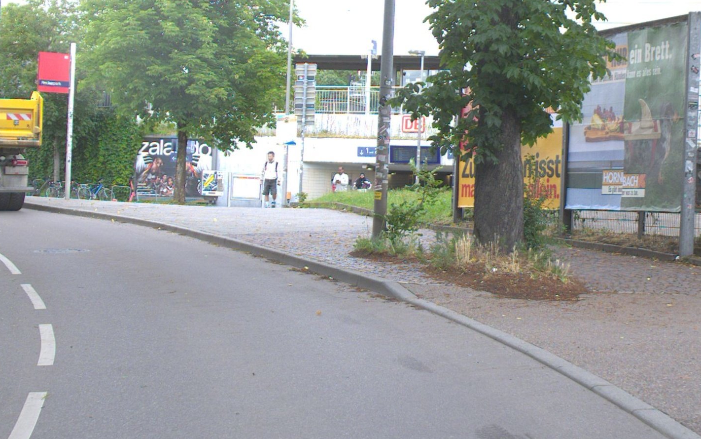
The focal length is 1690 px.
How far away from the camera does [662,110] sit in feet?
76.7

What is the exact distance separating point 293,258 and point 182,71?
30877 mm

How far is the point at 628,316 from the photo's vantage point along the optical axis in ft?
52.5

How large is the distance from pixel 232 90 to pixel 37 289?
34396 mm

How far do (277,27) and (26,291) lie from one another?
40.6 metres

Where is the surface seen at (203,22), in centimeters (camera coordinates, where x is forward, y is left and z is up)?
(5359, 467, 618)

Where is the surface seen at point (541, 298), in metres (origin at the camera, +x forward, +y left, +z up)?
(17.53, -1.98, -0.81)

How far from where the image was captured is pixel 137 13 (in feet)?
176

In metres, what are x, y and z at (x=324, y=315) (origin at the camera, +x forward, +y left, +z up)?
(16.44, 0.26, -0.93)

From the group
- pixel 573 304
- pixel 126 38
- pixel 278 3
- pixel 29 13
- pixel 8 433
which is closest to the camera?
pixel 8 433

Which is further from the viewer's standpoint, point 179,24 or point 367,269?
point 179,24

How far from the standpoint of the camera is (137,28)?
5301cm

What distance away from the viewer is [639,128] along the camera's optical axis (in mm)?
23928

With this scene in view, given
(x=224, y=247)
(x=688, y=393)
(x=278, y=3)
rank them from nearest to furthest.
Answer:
(x=688, y=393), (x=224, y=247), (x=278, y=3)

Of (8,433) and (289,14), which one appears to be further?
(289,14)

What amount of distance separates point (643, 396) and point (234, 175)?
59.3 metres

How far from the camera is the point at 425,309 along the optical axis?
16.9 meters

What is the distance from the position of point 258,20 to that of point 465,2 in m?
36.4

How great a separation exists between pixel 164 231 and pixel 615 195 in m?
9.83

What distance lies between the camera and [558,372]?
12.2 meters

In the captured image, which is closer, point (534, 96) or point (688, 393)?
point (688, 393)

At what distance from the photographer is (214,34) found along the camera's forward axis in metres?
53.7

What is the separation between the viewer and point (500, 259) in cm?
1927
